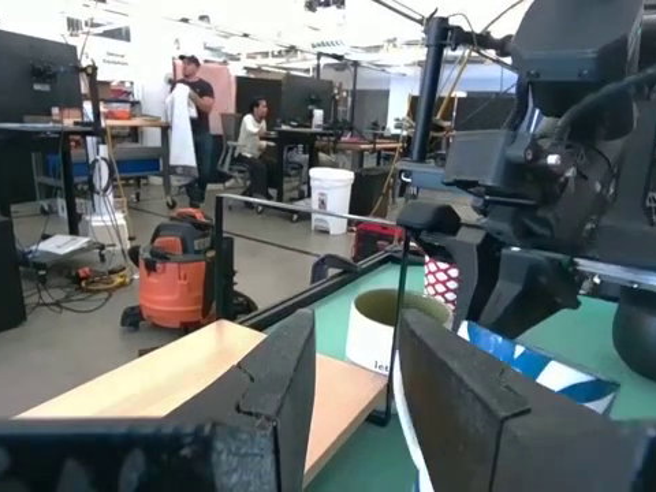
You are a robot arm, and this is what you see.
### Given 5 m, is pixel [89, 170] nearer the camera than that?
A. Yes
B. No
A.

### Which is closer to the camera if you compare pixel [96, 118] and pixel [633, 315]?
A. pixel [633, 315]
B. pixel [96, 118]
A.

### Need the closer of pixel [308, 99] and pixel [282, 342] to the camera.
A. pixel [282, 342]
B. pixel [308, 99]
A.

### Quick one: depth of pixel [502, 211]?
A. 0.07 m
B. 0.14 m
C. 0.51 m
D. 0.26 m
D.

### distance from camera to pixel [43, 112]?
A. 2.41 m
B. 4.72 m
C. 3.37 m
A.

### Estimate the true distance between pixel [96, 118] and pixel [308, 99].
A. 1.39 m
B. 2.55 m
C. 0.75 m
B.

